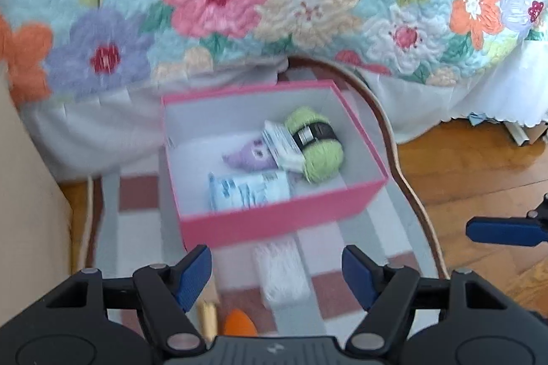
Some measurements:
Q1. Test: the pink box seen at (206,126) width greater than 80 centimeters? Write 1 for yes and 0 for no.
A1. 0

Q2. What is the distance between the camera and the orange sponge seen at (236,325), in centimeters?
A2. about 34.1 centimeters

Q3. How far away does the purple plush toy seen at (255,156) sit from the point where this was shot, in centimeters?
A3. about 48.7 centimeters

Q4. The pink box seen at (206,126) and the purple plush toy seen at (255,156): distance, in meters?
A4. about 0.099 meters

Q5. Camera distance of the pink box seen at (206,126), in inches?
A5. about 19.9 inches

